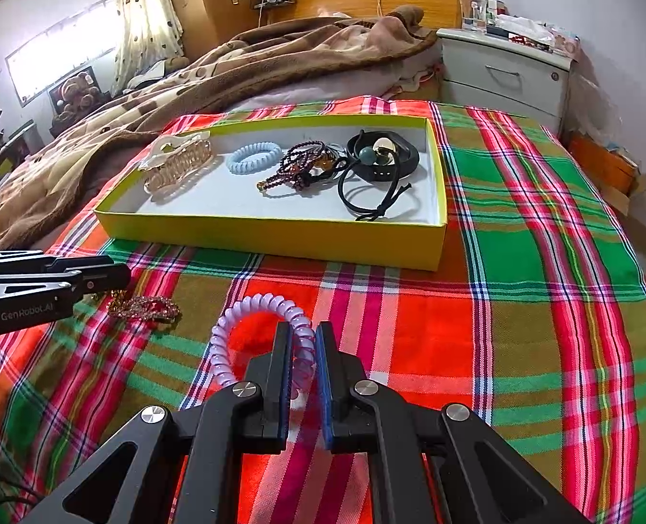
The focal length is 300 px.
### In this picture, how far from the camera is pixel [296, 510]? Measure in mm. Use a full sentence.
Along the camera's viewing axis, pixel [296, 510] is 88 millimetres out.

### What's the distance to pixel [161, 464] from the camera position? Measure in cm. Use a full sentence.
The camera is separated from pixel [161, 464] by 4.9 centimetres.

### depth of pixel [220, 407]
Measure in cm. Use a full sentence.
The z-distance from the camera to pixel [220, 407] is 6.7 centimetres.

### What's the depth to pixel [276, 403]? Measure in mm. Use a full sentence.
Along the camera's viewing axis, pixel [276, 403] is 72 millimetres out.

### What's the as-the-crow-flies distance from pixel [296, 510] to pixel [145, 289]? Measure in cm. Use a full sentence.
Between pixel [296, 510] and pixel [145, 289], the distance is 16.7 centimetres.

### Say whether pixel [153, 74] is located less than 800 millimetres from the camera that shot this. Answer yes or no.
no

